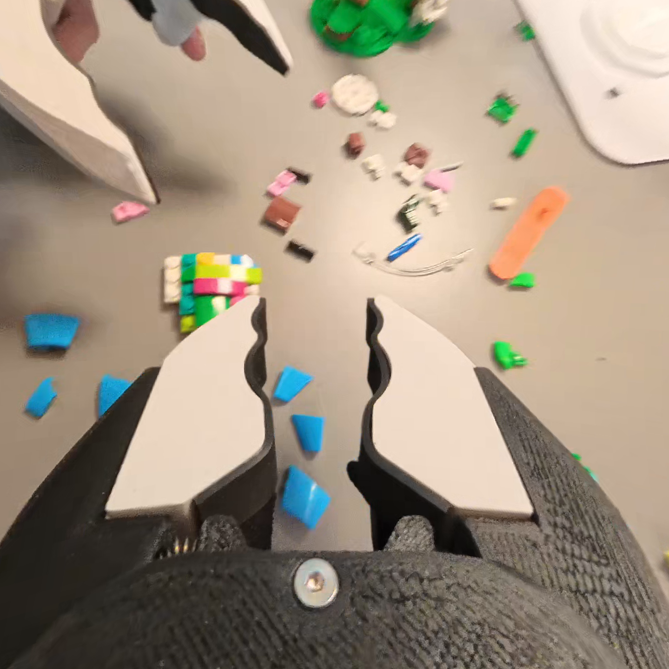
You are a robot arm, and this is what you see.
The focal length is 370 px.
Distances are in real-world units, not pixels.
Prompt: how far between the point at 71,236 and the point at 131,151
Response: It comes to 3.6 in.

Prompt: Where along the depth axis is the point at 294,119, counting from the camera?
Response: Its depth is about 9.2 in.

Prompt: Is it the point at 229,426 or the point at 206,37 that's closer to the camera?
Response: The point at 229,426 is closer to the camera.

Prompt: Range to the point at 274,79?
Response: It's roughly 9.4 in from the lens.

Prompt: How far is the point at 206,37 to the point at 229,426?
Response: It's about 10.9 in.

Prompt: If I'm looking through this camera, how far away is the point at 71,236?
Response: Around 7.5 in.

